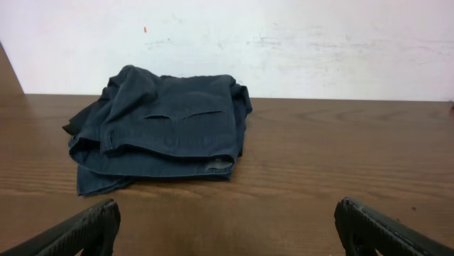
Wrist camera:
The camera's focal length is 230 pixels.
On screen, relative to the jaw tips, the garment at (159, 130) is higher.
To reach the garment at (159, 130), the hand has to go left.
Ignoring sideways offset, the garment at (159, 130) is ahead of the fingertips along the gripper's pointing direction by 20.3 cm.
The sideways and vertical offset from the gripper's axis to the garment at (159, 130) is 9.1 cm to the left and 6.5 cm down.
